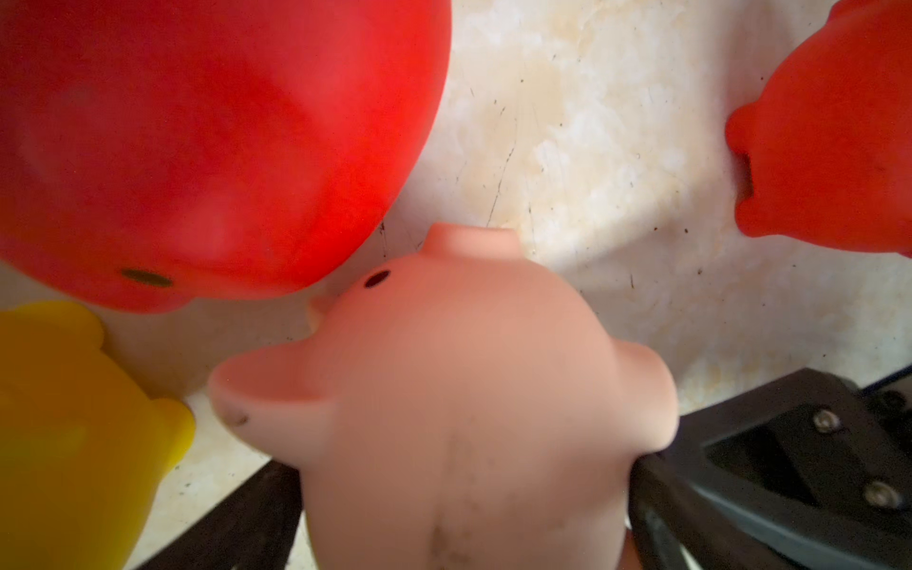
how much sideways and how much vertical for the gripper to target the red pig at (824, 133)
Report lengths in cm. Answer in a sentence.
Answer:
I'd say 17.5 cm to the right and 7.9 cm up.
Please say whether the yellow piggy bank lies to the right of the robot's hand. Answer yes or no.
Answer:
no
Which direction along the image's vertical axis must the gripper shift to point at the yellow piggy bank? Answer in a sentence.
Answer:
It's up.
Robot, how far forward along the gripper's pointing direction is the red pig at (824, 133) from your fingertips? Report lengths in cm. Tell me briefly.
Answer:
10.4 cm in the pointing direction.
